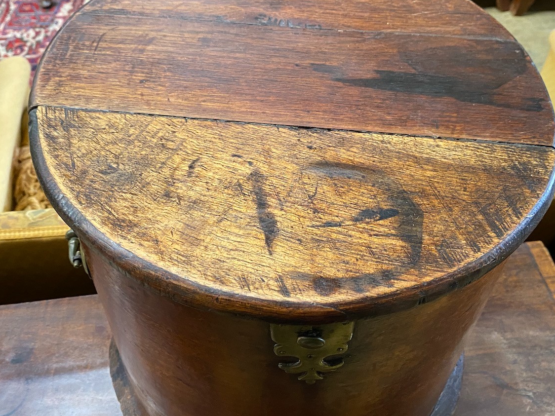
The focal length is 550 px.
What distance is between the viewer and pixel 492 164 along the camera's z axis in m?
0.73

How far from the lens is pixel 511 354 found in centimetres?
130

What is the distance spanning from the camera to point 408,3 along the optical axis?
98cm

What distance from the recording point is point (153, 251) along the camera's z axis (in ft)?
2.07

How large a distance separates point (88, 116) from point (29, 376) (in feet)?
2.40

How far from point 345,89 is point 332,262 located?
33cm

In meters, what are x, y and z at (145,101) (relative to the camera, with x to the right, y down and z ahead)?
(-0.19, -0.16, 0.80)

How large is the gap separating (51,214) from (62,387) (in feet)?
1.26

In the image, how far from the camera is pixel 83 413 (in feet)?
3.96

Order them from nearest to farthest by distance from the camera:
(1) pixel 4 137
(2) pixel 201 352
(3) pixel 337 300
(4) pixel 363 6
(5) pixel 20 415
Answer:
(3) pixel 337 300 < (2) pixel 201 352 < (4) pixel 363 6 < (5) pixel 20 415 < (1) pixel 4 137

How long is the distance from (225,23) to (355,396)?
0.64m

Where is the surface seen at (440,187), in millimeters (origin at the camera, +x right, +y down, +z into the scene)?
(212, -27, 706)

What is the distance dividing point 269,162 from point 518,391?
2.93 ft

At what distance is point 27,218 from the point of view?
1157 mm

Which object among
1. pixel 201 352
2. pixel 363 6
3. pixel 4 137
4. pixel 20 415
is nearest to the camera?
pixel 201 352

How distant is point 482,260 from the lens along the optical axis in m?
0.63

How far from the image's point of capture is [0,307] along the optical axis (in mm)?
1329

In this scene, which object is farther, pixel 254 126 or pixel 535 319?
pixel 535 319

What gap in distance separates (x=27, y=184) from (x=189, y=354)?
40.0 inches

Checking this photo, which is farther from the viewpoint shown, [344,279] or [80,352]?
[80,352]

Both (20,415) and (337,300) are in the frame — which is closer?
(337,300)

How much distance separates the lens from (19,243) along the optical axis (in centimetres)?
115

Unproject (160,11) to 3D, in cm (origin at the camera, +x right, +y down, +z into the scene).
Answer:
(-20, -35, 95)
